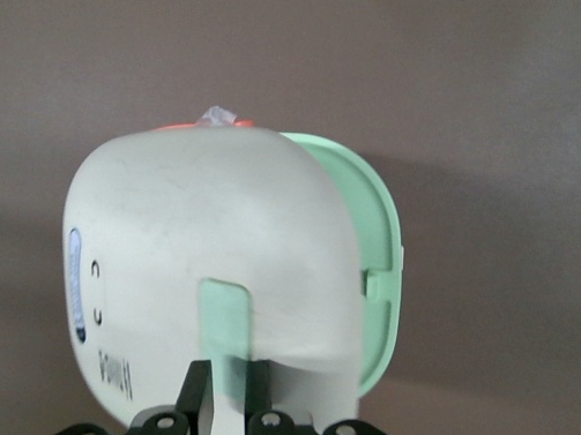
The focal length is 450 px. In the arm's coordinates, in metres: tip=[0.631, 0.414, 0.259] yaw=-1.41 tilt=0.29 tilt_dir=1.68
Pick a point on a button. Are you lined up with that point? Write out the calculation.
Button: at (226, 317)
Going straight down, the gripper lands at: (232, 373)
Error right in the image: about -0.003 m
Error up in the image: about 0.019 m
Image right, in the arm's axes = (cos(yaw), sin(yaw)) = (cos(-1.41), sin(-1.41)) = (0.160, -0.987)
Image up, in the arm's axes = (-sin(yaw), cos(yaw)) = (0.987, 0.160)
Move = error right * image right + error up * image up = -0.003 * (0.160, -0.987) + 0.019 * (0.987, 0.160) = (0.018, 0.006) m
New position = tip + move = (0.631, 0.414) + (0.018, 0.006) = (0.649, 0.420) m
Distance to move = sqrt(0.018^2 + 0.006^2) = 0.019 m
Lined up (within 0.02 m)? 0.019 < 0.02, so yes
